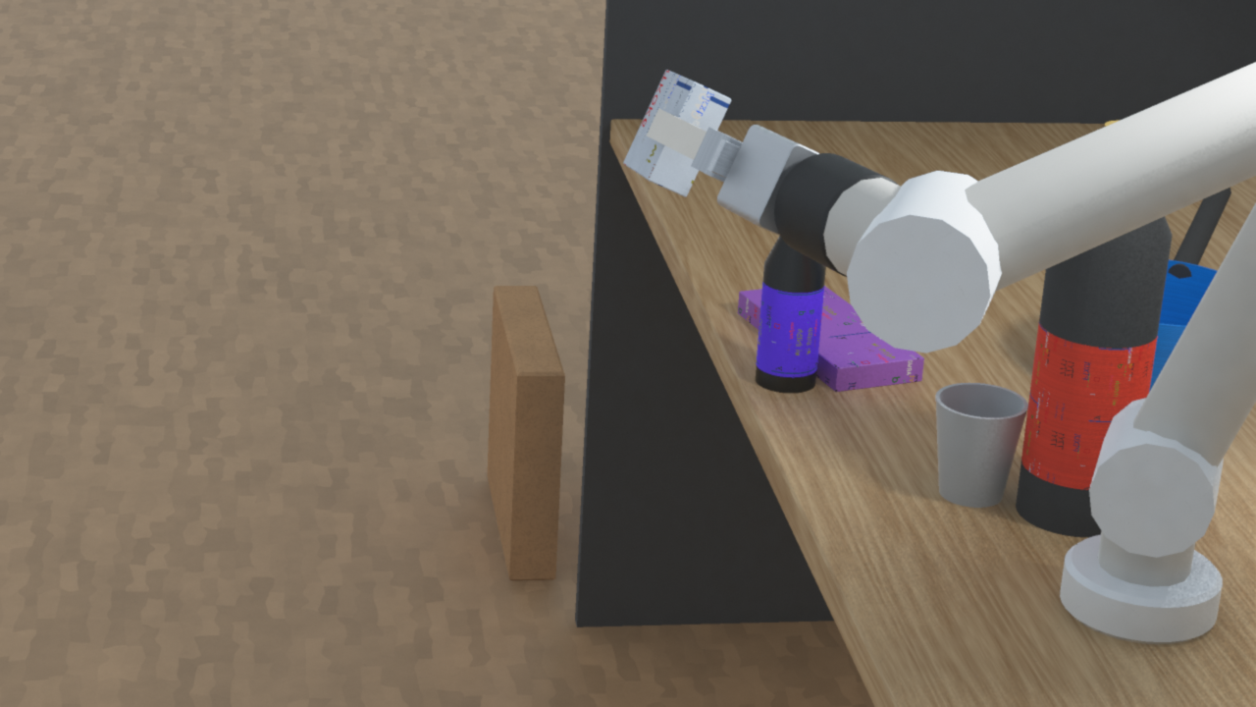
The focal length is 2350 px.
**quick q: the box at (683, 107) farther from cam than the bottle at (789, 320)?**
No

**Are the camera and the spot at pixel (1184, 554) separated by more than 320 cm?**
No

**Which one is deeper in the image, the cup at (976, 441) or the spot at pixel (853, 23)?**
spot at pixel (853, 23)

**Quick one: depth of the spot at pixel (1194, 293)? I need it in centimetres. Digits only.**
209

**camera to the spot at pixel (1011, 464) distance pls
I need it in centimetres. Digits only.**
182

